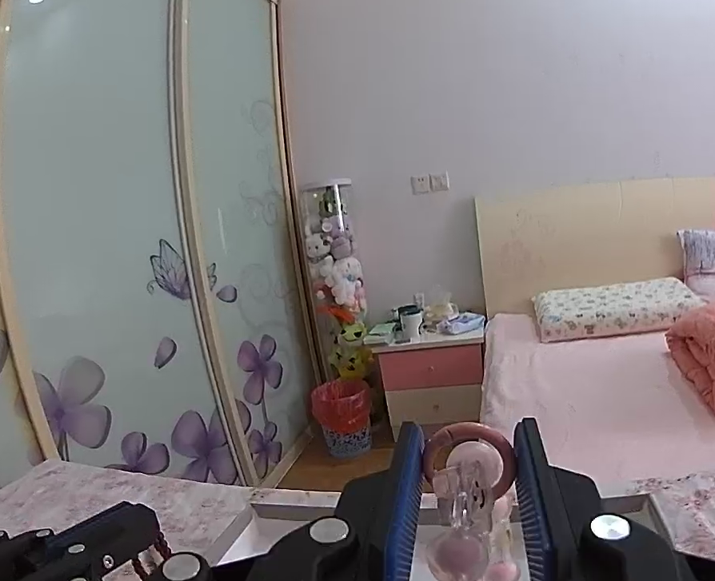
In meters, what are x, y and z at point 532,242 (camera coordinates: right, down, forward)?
(0.757, -0.216, 2.059)

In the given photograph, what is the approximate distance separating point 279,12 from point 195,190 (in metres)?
1.29

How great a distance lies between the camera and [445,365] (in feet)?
6.46

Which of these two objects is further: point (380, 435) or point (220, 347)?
point (380, 435)

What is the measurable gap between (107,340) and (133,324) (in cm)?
12.4

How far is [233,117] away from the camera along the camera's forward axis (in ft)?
6.35

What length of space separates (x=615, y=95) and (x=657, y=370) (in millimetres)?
1358

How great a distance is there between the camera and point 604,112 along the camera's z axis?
1942mm

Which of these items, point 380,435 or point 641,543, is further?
point 380,435

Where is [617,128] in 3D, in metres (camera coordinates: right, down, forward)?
(1.142, -0.763, 1.936)

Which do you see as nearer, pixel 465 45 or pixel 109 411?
pixel 109 411

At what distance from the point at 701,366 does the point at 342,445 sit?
1.44m

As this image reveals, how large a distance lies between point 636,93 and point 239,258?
1885mm

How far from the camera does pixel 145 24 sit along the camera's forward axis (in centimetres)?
139.0

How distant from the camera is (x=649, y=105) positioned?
1870 mm

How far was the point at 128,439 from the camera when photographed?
1.24 metres

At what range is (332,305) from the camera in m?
2.25

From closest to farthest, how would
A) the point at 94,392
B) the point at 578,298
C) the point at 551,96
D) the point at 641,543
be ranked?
the point at 641,543, the point at 94,392, the point at 578,298, the point at 551,96

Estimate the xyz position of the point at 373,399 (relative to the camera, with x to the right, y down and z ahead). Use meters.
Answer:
(0.062, 0.491, 2.194)

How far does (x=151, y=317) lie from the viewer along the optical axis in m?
1.43

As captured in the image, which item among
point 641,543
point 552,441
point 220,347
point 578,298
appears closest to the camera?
point 641,543

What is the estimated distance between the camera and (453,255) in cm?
224.7

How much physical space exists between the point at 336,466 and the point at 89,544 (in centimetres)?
194.3
